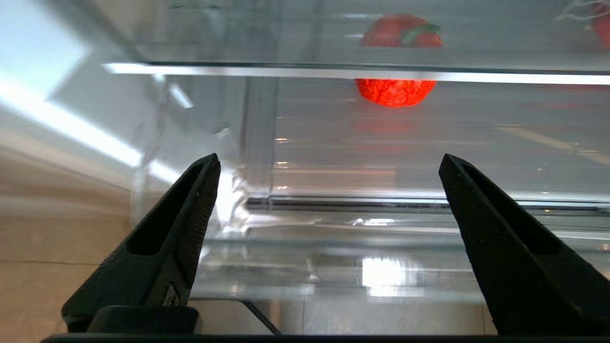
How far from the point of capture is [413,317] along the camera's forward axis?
1.040 meters

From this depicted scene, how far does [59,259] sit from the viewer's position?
1131mm

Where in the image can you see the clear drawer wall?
(333, 228)

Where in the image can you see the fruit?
[395, 90]
